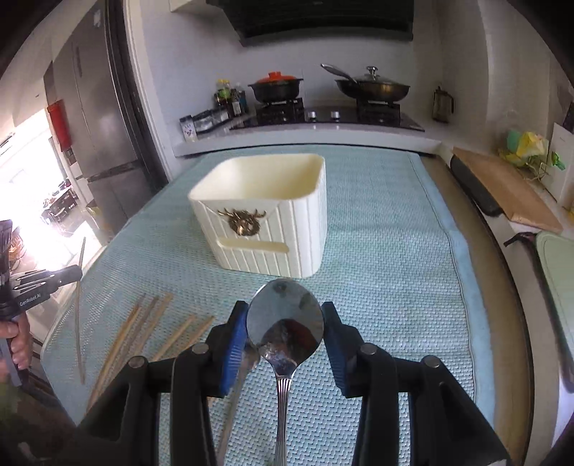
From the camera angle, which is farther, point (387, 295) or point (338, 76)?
point (338, 76)

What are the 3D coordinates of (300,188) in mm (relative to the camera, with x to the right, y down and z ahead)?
(26, -89, 320)

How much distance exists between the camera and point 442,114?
726 millimetres

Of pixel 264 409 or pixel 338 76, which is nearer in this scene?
pixel 264 409

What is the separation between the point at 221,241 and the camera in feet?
0.930

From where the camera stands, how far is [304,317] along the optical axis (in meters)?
0.104

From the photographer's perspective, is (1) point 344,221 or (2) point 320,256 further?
(1) point 344,221

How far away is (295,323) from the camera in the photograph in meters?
0.104

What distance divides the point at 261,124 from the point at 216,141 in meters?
0.184

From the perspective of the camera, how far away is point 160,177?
85.1cm

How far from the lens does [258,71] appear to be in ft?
3.102

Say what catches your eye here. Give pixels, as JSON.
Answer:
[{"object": "cutting board", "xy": [501, 186]}, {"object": "large metal spoon", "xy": [286, 317]}]

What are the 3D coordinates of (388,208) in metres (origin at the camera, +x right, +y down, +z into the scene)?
(0.200, -0.074, 0.381)

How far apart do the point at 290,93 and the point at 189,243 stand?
795mm

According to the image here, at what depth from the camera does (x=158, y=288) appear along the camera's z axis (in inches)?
12.41

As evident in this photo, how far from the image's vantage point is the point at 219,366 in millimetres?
68

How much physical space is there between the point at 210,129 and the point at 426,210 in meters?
0.926

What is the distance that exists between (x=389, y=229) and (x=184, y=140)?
3.061ft
